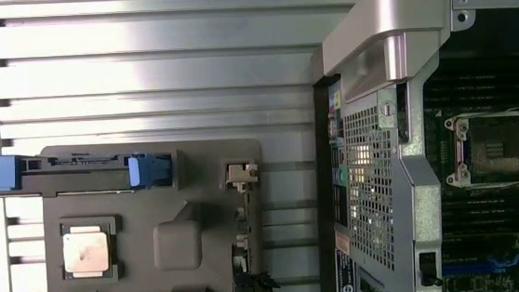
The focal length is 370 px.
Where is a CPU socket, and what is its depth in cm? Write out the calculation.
Pixel: (493, 140)
Edge pixels: (488, 112), (491, 187)
Size in the image = √((491 - 488)² + (187 - 112)²) = 75 px
Actual size ≈ 7.4 cm
Depth = focal length × actual size / size in the image = 370 × 7.4 / 75 = 36.5 cm
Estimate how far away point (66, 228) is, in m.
0.35
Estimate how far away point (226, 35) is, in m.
0.37
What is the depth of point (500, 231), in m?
0.36
